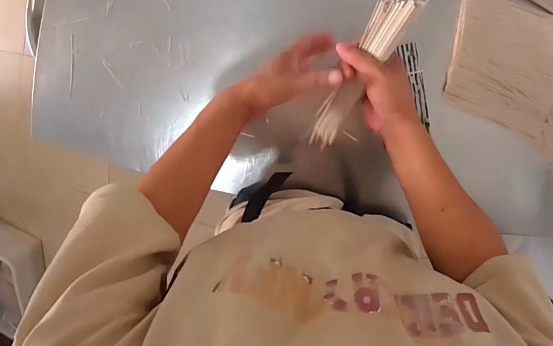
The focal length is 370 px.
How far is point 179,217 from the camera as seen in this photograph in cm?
44.6

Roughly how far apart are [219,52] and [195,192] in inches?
13.25

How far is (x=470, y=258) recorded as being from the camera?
39.4 cm

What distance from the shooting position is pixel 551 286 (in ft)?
3.360

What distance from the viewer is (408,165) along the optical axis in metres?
0.428

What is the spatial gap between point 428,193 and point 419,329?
179 mm

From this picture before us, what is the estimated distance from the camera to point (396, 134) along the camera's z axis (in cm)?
43.3

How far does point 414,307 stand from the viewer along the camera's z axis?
31.8 cm

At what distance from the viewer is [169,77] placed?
682 millimetres

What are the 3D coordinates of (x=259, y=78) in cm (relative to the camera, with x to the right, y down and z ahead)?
(-2.1, -11.0, 43.1)

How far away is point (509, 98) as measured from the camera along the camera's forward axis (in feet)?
2.025

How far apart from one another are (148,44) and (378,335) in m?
0.639

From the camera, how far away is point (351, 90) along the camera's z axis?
1.597 ft

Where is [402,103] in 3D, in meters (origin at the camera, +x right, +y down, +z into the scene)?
(0.151, -0.082, 0.425)

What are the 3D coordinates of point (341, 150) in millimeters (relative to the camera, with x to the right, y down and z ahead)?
(147, -51, 831)
